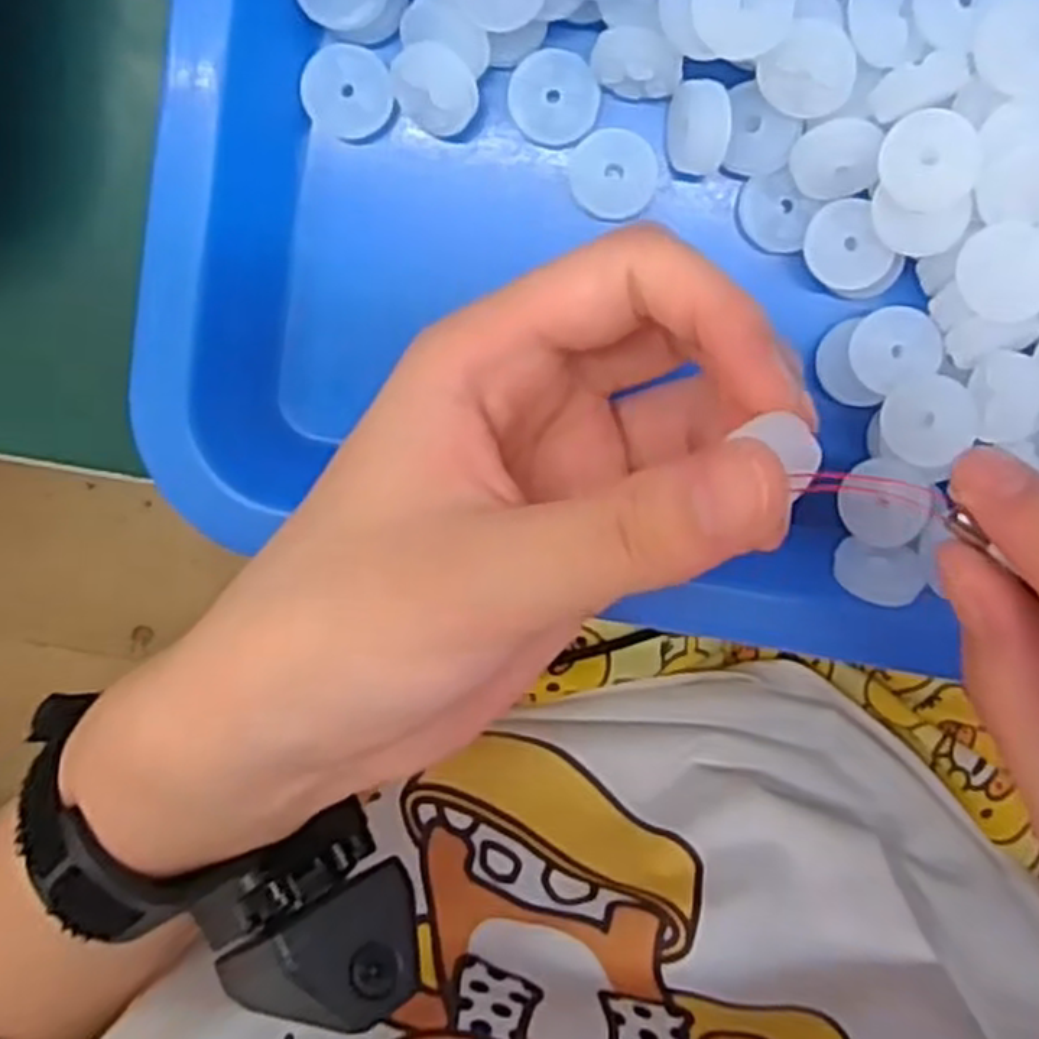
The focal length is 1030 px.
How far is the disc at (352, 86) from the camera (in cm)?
24.3
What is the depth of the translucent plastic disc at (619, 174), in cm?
24.5
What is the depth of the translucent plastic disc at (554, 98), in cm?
24.2
